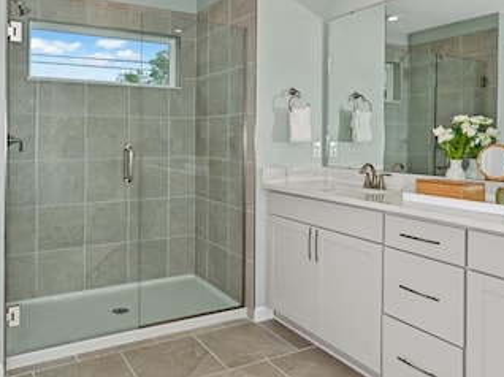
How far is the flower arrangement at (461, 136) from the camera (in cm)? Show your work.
Opposite edges: (433, 135), (497, 135)
Physical span ~ 33.6 cm
Apparent span = 497 - 433 = 64 px
Focal length ~ 450 px
Depth = focal length * physical span / apparent span = 450 * 33.6 / 64 = 236.2 cm
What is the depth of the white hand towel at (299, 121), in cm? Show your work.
Opposite edges: (298, 106), (300, 143)
Physical span ~ 25.0 cm
Apparent span = sqrt((300 - 298)**2 + (143 - 106)**2) = 37 px
Depth = focal length * physical span / apparent span = 450 * 25.0 / 37 = 304.1 cm
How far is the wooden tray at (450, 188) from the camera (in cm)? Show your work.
Opposite edges: (415, 184), (485, 192)
Physical span ~ 34.6 cm
Apparent span = sqrt((485 - 415)**2 + (192 - 184)**2) = 70 px
Depth = focal length * physical span / apparent span = 450 * 34.6 / 70 = 222.4 cm
